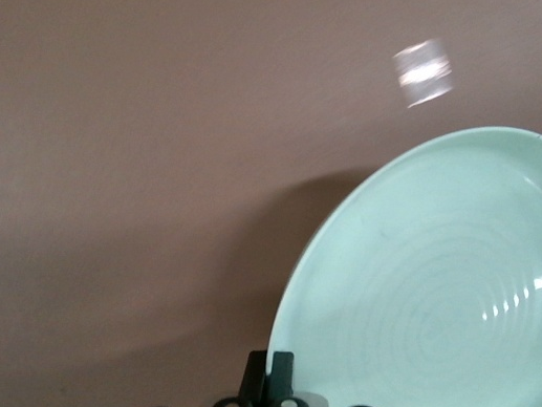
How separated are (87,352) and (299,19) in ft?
0.643

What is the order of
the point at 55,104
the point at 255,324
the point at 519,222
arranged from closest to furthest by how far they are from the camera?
the point at 519,222 → the point at 55,104 → the point at 255,324

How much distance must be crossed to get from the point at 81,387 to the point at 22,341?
36mm

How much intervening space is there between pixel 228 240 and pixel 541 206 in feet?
0.480

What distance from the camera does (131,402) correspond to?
0.208 metres

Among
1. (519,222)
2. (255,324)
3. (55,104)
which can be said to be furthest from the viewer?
(255,324)

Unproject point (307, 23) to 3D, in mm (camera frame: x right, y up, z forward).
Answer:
(19, 90, 206)

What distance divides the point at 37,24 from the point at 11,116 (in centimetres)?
4.2

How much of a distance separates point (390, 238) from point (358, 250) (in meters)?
0.014

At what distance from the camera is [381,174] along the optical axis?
149 mm

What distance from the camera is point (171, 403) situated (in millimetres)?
211

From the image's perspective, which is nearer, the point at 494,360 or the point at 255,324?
the point at 494,360

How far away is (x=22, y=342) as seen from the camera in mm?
198

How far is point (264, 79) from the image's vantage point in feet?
0.673

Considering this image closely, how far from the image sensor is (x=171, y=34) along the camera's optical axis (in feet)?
0.647

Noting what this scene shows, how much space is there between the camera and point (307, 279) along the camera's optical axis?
0.495 ft

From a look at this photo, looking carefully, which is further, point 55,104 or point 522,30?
point 522,30

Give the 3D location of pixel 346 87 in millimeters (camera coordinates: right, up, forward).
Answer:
(39, 60, 212)

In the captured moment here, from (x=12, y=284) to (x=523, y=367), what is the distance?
9.68 inches

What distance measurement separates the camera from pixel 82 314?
201mm

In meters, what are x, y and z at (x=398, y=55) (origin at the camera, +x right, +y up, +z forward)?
(0.068, 0.079, 0.215)

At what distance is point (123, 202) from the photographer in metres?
0.200
